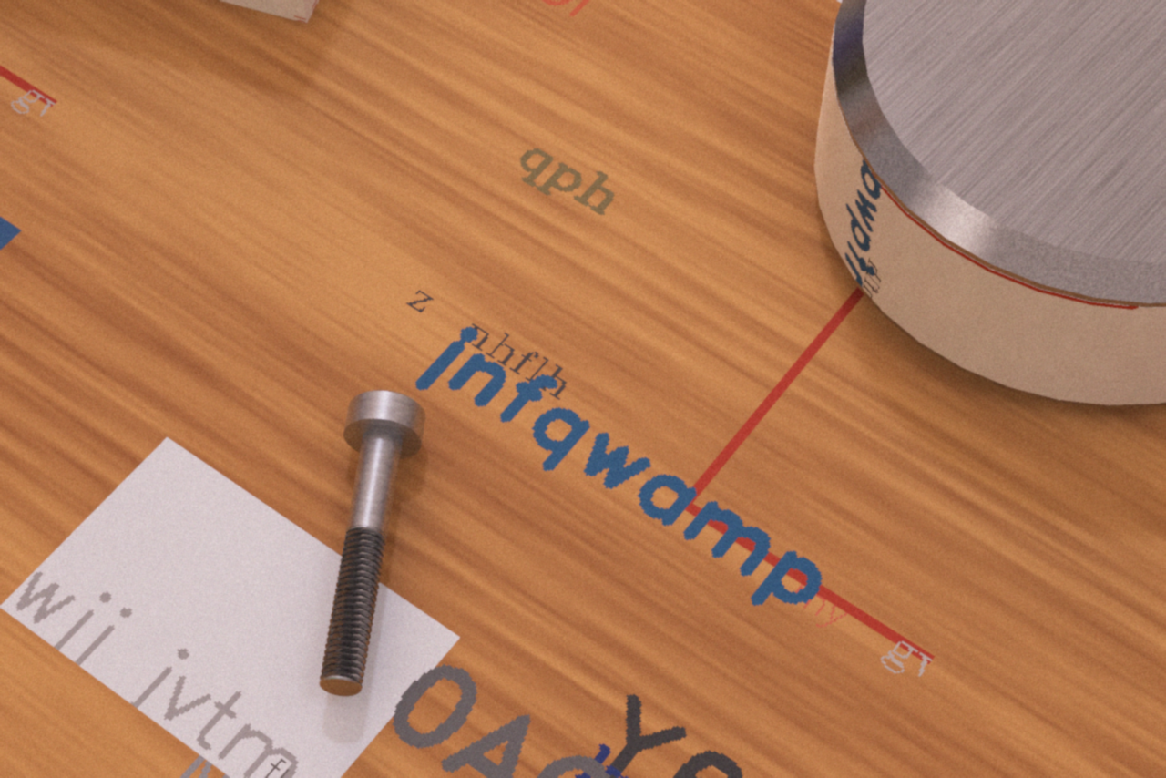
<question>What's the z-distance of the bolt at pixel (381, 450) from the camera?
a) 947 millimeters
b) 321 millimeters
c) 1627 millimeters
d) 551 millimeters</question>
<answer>b) 321 millimeters</answer>
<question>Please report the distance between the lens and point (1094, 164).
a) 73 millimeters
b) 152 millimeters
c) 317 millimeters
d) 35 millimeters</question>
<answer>c) 317 millimeters</answer>
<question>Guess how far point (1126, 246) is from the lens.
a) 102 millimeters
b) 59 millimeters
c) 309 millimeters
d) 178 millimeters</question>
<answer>c) 309 millimeters</answer>
